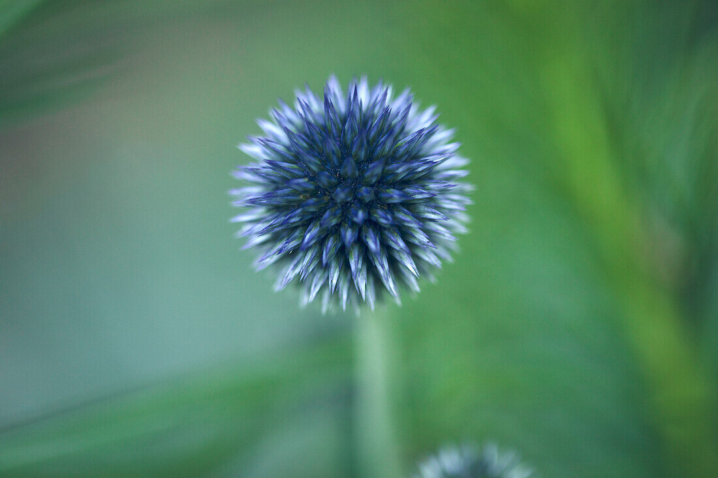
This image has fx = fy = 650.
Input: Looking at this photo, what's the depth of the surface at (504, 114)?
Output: Around 6.5in.
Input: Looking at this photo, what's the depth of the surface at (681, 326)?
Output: Around 6.0in.
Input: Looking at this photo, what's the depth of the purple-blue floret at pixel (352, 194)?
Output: Around 4.0in.
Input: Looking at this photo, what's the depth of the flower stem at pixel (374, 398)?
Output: Around 5.1in.
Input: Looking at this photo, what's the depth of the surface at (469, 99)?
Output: Around 6.5in.
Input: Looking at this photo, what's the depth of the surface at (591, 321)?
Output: Around 6.4in.
